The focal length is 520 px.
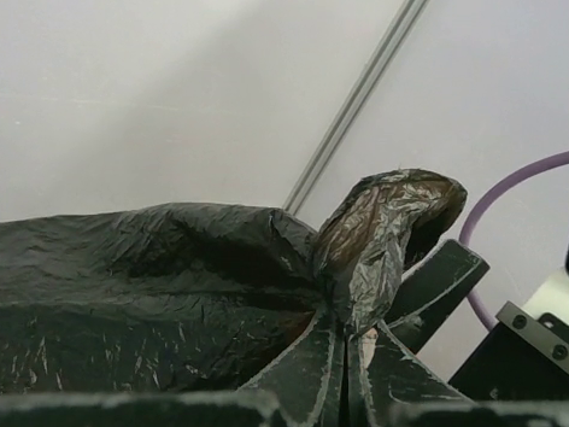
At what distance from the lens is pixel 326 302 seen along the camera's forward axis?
4.81 inches

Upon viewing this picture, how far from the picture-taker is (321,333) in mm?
105

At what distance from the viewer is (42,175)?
2.579 feet

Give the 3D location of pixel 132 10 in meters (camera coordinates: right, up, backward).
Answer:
(-0.188, 0.255, -0.693)

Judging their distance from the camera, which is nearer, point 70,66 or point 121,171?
point 70,66

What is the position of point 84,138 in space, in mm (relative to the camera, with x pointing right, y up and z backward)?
(-278, 106, -783)

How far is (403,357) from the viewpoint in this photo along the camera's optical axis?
0.090 metres

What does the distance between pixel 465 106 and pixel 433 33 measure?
15.1cm

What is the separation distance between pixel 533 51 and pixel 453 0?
0.179 m

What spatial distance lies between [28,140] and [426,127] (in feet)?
2.078

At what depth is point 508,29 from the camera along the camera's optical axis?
81.9 cm

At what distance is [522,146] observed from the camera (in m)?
0.812

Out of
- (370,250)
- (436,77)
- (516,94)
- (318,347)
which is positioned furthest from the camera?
(436,77)

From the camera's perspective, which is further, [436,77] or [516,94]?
[436,77]

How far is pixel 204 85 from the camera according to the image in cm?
83.7

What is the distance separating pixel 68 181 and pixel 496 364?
0.745 m

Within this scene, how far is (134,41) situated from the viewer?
0.723 m

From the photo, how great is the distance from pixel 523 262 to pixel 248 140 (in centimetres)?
53.4

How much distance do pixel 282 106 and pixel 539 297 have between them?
2.646 ft

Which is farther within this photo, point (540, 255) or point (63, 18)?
point (540, 255)

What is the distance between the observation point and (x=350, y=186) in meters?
1.086

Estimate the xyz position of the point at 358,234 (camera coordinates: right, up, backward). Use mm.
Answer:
(18, -5, -125)

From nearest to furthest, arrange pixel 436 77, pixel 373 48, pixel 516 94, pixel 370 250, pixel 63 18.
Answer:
pixel 370 250, pixel 63 18, pixel 516 94, pixel 436 77, pixel 373 48
